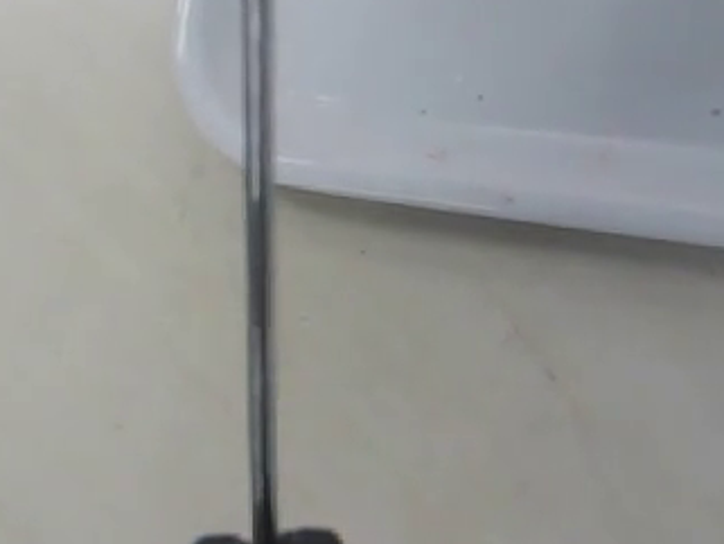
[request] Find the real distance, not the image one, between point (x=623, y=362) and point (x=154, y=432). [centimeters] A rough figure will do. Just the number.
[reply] 10
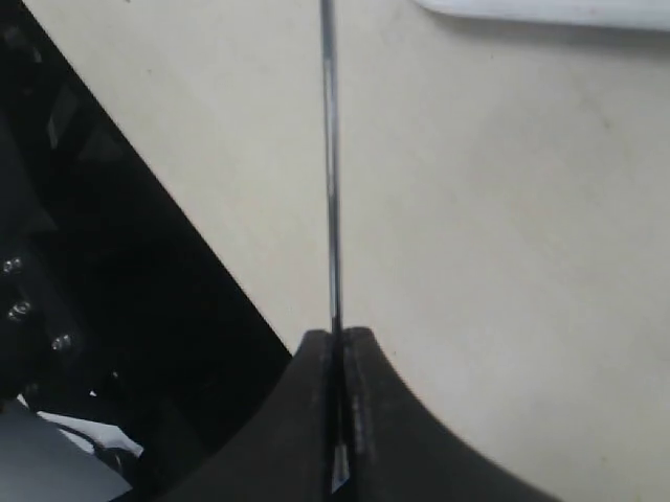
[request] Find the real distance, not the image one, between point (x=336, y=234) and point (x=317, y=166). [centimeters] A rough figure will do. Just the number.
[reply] 3
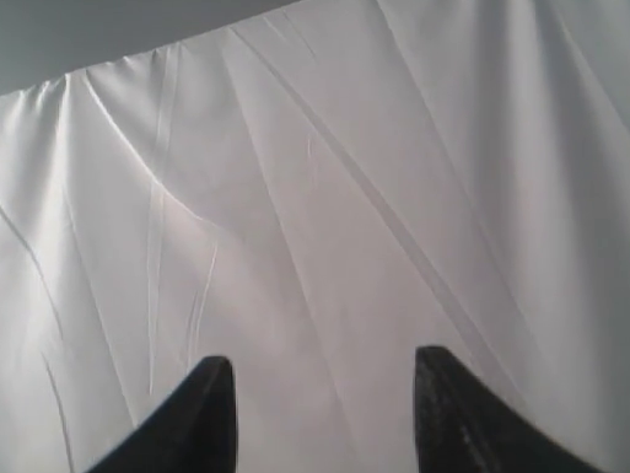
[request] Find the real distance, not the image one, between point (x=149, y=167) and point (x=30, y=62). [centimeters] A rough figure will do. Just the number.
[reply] 27
